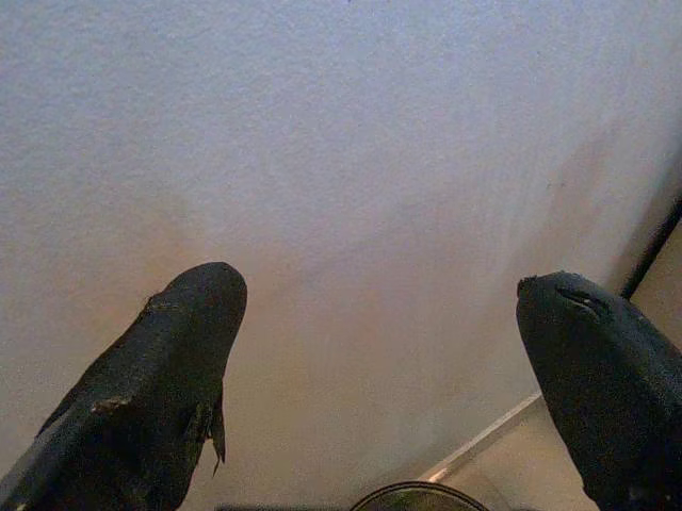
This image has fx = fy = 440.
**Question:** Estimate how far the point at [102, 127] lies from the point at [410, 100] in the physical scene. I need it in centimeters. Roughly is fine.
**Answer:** 15 centimeters

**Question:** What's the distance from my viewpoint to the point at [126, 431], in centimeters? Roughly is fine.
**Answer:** 6 centimeters

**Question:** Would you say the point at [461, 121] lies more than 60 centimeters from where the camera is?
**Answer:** no

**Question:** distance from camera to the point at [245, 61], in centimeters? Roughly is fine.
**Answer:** 17 centimeters

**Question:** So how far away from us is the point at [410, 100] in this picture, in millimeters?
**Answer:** 228 millimeters

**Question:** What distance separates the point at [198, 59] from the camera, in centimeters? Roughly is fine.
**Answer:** 16 centimeters

